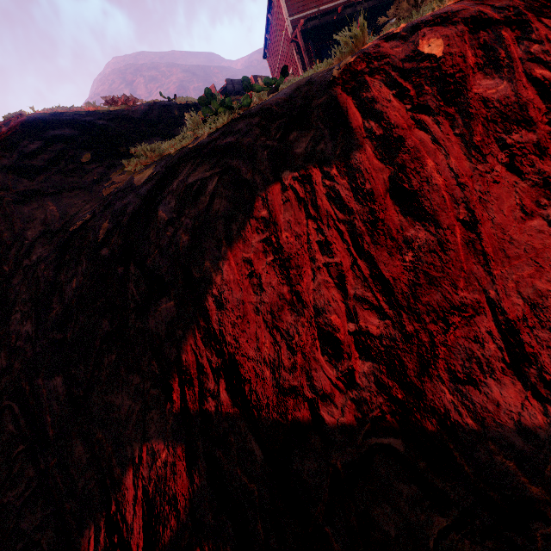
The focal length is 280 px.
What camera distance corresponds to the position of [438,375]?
5.75 feet

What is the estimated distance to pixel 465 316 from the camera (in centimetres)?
177

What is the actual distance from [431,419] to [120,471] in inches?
113

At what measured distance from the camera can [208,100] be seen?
168 inches

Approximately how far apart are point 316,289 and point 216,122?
3269mm

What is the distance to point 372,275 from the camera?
202cm

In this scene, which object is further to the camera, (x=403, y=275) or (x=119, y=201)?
(x=119, y=201)

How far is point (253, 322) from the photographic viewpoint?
2359mm

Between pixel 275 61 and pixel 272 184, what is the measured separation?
23.4 m

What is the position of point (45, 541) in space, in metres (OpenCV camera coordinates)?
(-2.27, 2.62, 2.71)

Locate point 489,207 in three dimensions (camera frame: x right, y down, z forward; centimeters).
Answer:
(141, -45, 181)

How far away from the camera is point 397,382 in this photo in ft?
5.97

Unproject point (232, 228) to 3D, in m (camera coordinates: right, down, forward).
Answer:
(-0.42, -0.45, 2.65)

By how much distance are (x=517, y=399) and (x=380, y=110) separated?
2.22 metres

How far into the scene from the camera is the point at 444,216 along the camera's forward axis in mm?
1885

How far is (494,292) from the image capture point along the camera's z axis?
5.70 ft

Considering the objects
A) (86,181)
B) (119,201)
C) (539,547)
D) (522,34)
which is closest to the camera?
(539,547)

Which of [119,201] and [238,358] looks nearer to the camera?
[238,358]

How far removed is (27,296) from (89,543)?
3070mm

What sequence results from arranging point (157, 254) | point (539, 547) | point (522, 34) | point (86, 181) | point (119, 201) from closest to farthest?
1. point (539, 547)
2. point (522, 34)
3. point (157, 254)
4. point (119, 201)
5. point (86, 181)

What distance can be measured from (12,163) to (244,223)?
595cm

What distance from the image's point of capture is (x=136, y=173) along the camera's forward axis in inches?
204

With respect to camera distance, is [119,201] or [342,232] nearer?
[342,232]
